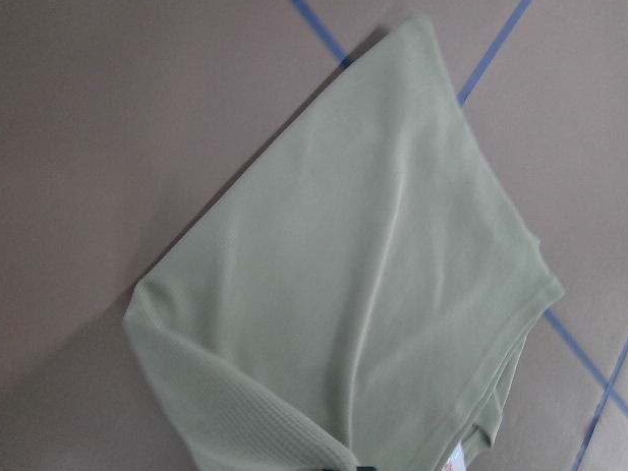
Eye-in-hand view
whether the surface at (312, 272) is farther from the viewer than the surface at (546, 360)
A) Yes
B) No
B
Between the surface at (482, 288) and the surface at (149, 28), what's the distance?
A) 277 cm
B) 139 cm
C) 35 cm
D) 70 cm
C
Can you see whether the surface at (482, 288) or the surface at (198, 286) is farther from the camera?
A) the surface at (482, 288)
B) the surface at (198, 286)
A
Is distance camera to the surface at (538, 381) smaller than 87 cm?
A) Yes
B) No
A
Please compare the surface at (149, 28) and the surface at (471, 409) and say which is nearer to the camera.
A) the surface at (149, 28)
B) the surface at (471, 409)
A
What distance is there between the surface at (312, 272) and the surface at (546, 360)?
A) 14 cm
B) 66 cm
C) 6 cm
D) 31 cm
D
